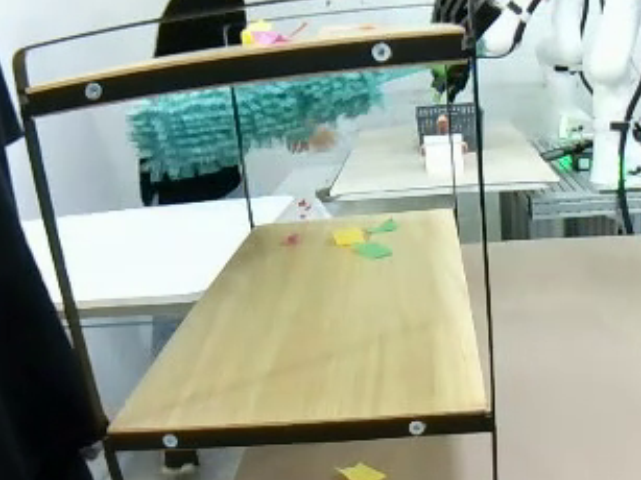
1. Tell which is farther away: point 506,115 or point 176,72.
point 506,115
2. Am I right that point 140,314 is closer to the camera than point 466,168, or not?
yep
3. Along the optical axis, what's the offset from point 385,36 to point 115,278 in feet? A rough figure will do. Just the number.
3
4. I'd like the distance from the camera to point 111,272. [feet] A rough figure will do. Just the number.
4
